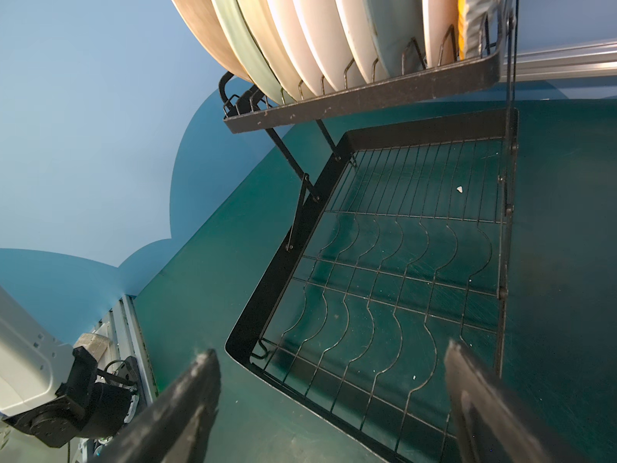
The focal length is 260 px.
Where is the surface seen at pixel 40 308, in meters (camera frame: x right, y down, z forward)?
(-0.589, 0.155, 0.628)

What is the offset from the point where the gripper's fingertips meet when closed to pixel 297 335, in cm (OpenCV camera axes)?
(-1.9, 9.4, 28.6)

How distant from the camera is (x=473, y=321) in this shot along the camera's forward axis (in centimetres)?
28.1

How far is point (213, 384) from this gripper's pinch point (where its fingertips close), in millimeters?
40

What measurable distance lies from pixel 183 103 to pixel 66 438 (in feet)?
2.044

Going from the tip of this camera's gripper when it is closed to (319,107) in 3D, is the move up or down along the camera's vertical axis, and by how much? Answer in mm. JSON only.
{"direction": "up", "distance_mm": 141}

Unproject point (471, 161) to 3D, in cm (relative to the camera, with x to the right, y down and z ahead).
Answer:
(26.0, -10.4, 39.1)

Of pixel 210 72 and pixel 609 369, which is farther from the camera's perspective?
pixel 210 72

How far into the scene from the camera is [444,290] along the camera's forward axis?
314mm

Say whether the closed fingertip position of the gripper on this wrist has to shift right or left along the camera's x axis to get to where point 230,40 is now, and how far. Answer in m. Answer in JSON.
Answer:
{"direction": "left", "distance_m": 0.067}

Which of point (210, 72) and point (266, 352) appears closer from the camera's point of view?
point (266, 352)

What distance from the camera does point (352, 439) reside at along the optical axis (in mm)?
284

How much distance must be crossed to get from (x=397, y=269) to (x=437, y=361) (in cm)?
11.4

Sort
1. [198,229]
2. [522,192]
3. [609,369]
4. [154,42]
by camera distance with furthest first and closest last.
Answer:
[198,229], [154,42], [522,192], [609,369]

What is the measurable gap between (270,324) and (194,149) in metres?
0.506

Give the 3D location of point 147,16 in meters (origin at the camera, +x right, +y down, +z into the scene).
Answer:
(-0.353, -0.443, 0.565)

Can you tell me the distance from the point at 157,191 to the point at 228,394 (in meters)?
0.507

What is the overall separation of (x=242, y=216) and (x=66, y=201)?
363mm

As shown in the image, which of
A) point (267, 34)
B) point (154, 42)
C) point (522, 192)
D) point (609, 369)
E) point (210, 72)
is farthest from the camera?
point (210, 72)

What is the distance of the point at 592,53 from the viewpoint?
0.289m

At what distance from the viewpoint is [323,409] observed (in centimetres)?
31.1

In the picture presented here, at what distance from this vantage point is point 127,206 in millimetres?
659

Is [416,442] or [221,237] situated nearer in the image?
[416,442]

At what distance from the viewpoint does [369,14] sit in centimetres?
13.8

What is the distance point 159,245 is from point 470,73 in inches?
30.49

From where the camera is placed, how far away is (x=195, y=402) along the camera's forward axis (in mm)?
88

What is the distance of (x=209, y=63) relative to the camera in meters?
0.661
